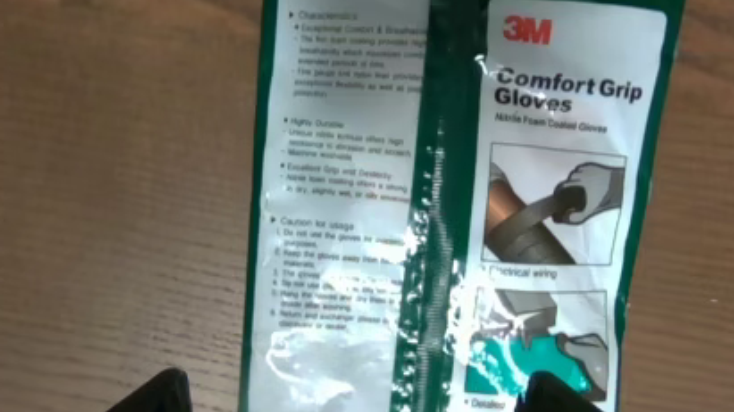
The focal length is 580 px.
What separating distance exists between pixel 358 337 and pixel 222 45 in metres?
0.111

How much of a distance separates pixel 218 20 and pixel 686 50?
0.163 meters

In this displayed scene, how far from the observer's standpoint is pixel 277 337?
0.200m

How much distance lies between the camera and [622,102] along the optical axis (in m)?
0.193

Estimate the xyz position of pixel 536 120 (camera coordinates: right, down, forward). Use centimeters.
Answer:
(5.5, -2.8, 18.9)

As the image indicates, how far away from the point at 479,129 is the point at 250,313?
9.9 cm

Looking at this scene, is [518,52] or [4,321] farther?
[4,321]

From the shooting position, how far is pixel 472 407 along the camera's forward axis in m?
0.199

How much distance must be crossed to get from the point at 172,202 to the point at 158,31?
0.196 feet

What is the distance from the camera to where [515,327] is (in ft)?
0.641

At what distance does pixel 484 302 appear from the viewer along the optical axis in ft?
0.636

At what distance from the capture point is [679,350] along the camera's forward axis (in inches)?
8.46

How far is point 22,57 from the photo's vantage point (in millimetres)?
197

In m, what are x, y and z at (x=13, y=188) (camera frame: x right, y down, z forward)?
(-0.126, -0.006, 0.202)

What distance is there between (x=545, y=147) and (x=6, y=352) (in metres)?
0.205

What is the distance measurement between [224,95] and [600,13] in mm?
128

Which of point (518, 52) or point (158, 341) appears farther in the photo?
point (158, 341)

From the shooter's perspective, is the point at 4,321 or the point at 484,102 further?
the point at 4,321

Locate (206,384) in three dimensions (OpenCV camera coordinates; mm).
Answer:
(-59, 65, 211)

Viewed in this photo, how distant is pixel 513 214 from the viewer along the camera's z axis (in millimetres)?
191

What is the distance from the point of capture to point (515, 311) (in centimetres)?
19.5
